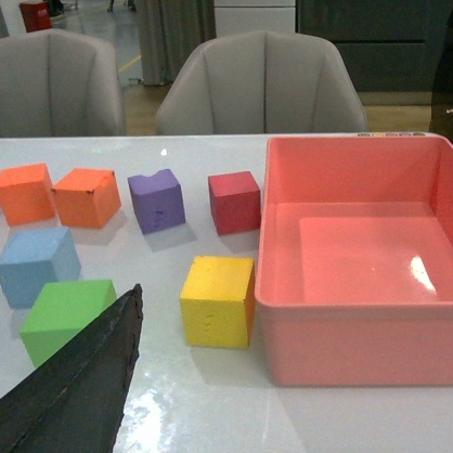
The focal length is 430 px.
### Distance between end-effector fingertips and the blue block at (37,257)? Roughly is fine.
roughly 0.41 m

